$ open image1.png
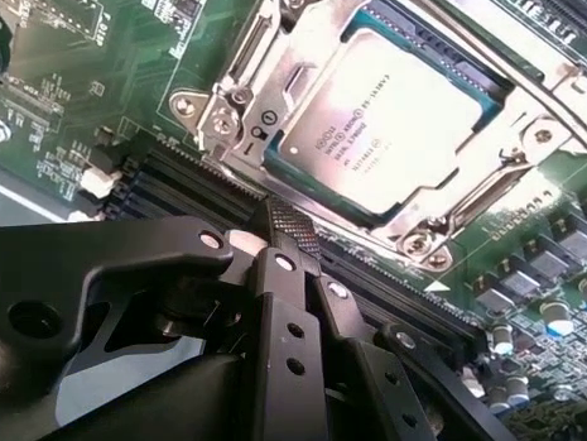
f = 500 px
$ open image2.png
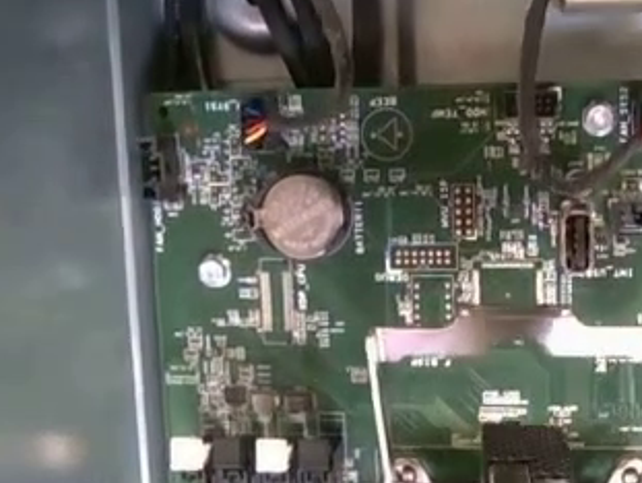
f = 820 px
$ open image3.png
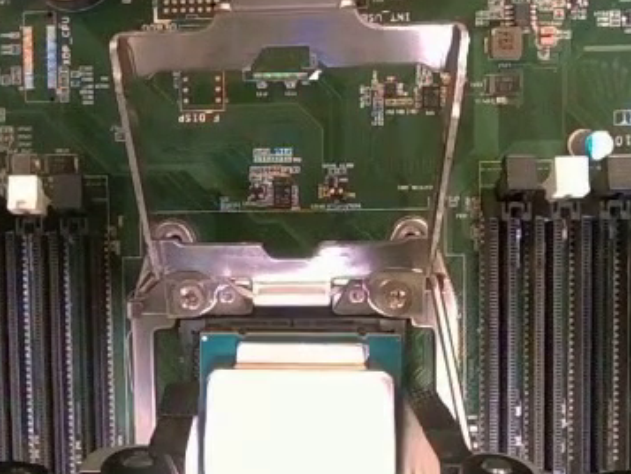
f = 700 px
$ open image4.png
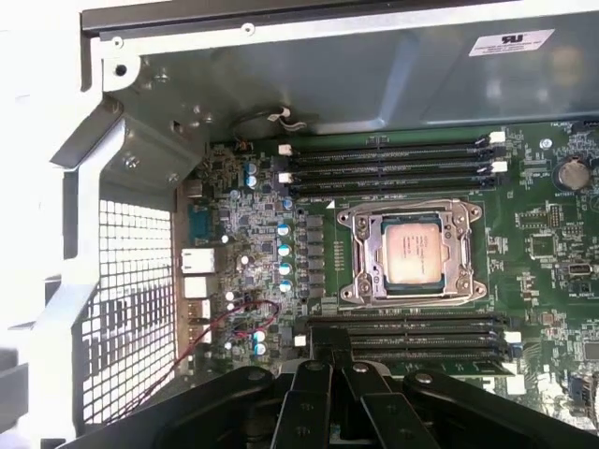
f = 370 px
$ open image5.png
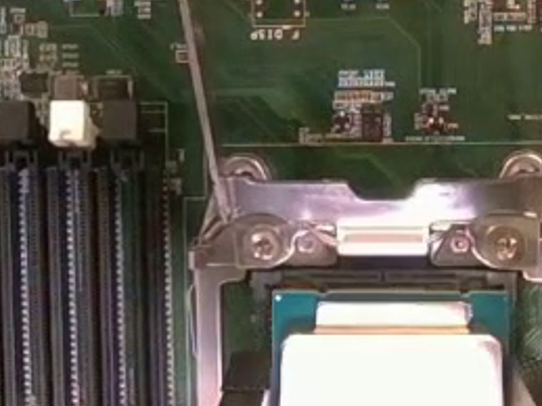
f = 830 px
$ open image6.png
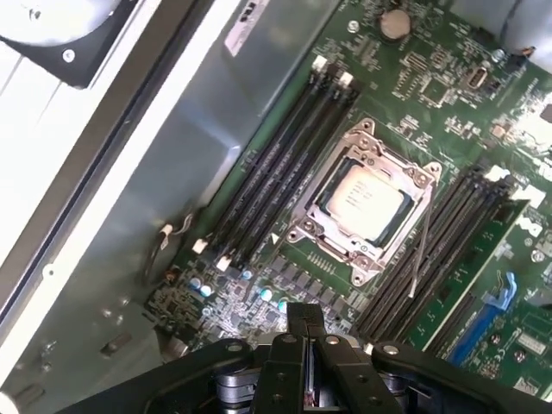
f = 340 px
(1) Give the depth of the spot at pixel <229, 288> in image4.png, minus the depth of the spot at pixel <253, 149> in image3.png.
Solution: 11.8 cm.
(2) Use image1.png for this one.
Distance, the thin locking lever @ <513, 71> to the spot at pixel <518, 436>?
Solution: About 17.0 cm.
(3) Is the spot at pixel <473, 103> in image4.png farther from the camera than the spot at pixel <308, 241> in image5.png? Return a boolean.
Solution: True
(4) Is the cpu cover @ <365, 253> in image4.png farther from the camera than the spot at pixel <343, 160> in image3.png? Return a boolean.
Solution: True
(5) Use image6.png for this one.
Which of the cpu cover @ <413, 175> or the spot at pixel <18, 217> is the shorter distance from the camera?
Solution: The cpu cover @ <413, 175>.
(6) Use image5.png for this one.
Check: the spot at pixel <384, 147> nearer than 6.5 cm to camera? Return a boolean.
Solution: False
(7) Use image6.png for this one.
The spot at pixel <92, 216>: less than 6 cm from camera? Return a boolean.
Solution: False
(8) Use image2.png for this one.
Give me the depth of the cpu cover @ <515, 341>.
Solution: About 19.1 cm.
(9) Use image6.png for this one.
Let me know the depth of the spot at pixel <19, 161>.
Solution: About 28.2 cm.
